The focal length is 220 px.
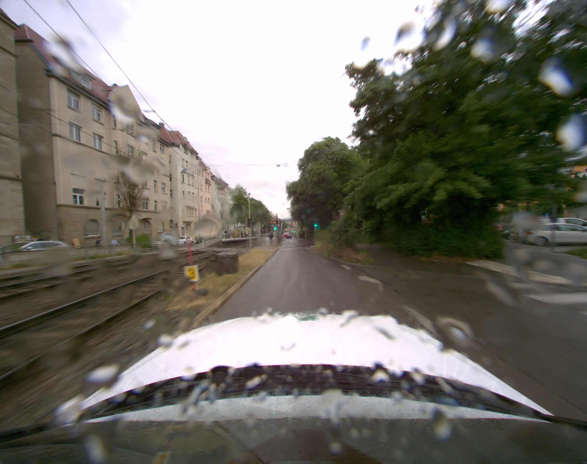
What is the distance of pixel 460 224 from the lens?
874cm

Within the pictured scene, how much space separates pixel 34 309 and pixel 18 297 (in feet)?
6.20

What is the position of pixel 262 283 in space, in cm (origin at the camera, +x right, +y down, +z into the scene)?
(-113, 167, 709)

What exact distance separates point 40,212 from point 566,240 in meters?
43.1

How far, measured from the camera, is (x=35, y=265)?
1126 cm

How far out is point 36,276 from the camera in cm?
868

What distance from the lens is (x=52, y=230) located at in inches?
847

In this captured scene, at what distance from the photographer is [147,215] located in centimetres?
3251

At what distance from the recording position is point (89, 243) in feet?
80.3

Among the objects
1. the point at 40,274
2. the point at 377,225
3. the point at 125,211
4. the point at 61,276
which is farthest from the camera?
the point at 125,211

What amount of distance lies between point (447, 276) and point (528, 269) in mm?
2496

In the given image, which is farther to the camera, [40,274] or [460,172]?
[40,274]

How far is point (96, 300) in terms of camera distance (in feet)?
19.3

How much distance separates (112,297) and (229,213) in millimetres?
74200

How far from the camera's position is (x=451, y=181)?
7522 mm

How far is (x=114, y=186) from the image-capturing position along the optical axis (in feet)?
90.7

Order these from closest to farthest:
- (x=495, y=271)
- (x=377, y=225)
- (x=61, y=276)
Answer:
1. (x=495, y=271)
2. (x=61, y=276)
3. (x=377, y=225)

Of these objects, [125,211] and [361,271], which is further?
[125,211]

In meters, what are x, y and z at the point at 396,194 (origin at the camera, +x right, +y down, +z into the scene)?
(3.35, -1.19, 7.42)

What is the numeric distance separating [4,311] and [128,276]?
4.47 meters

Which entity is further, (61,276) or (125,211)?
(125,211)

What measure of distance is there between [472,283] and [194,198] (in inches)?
2009

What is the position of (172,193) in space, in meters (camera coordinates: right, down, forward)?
(-24.53, -7.26, 43.16)
